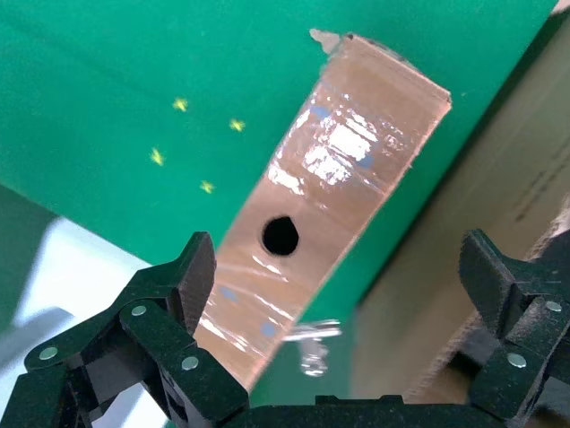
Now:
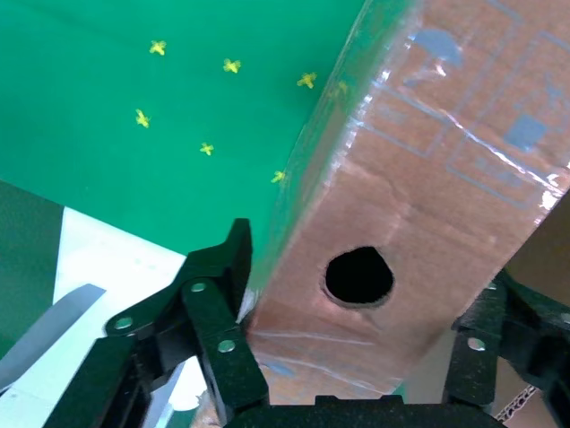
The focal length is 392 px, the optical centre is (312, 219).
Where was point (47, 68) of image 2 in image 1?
[85, 107]
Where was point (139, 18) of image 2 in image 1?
[170, 81]
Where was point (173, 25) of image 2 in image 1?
[196, 90]
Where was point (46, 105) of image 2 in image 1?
[76, 136]
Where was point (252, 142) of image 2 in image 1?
[244, 185]
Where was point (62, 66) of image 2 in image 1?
[98, 108]
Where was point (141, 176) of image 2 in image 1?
[145, 203]
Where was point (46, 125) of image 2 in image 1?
[71, 151]
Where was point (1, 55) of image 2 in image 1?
[48, 92]
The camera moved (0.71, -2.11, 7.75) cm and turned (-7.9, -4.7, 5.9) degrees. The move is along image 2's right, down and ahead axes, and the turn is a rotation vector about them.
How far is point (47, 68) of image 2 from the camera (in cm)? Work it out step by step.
Same point in image 1: (85, 107)
Lens distortion: small
With the camera's turn undone = (85, 107) rotated by (7.9, 4.7, -5.9) degrees = (104, 75)
Parallax in x = 104 - 47 = 57 px
Pixels from centre = 104 - 312 = -208 px
Depth = (focal length × move right - pixels from centre × move ahead) / parallax = (392 × 0.71 - (-208) × 7.75) / 57 = (278.32 - (-1612)) / 57 = 1890.32 / 57 = 33.2 cm
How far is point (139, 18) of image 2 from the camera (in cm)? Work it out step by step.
Same point in image 1: (170, 81)
Lens distortion: small
With the camera's turn undone = (170, 81) rotated by (7.9, 4.7, -5.9) degrees = (182, 36)
Parallax in x = 182 - 139 = 43 px
Pixels from centre = 182 - 312 = -130 px
Depth = (focal length × move right - pixels from centre × move ahead) / parallax = (392 × 0.71 - (-130) × 7.75) / 43 = (278.32 - (-1007.5)) / 43 = 1285.82 / 43 = 29.9 cm
